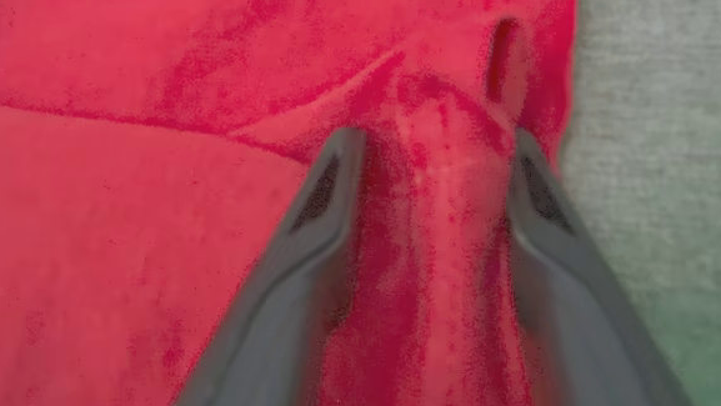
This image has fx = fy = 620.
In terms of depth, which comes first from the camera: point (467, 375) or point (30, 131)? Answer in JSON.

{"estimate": "point (467, 375)"}

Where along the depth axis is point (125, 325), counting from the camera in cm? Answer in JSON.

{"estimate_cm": 11.8}

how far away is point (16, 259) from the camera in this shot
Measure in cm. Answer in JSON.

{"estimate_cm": 12.7}

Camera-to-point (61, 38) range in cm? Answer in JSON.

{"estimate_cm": 13.4}

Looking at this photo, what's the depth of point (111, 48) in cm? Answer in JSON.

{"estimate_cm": 12.9}

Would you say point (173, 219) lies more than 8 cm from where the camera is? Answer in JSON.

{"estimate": true}

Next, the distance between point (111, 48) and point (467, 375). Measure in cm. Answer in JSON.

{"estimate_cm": 9.5}

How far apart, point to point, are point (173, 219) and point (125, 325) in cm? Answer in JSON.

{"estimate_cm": 2.0}

